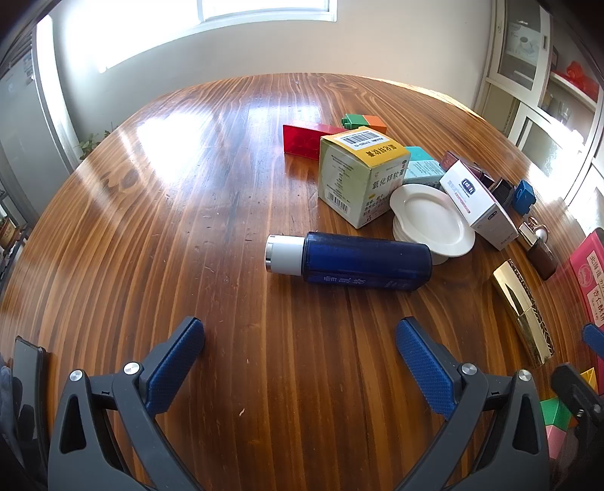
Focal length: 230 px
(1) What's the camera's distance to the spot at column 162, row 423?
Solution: ~0.079 m.
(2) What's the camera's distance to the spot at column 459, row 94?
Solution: ~0.908 m.
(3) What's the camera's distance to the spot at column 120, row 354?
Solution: ~0.098 m.
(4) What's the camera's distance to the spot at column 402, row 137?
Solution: ~0.252 m.
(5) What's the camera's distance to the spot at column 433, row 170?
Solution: ~0.163 m.
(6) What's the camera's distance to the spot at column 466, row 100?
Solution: ~0.927 m.
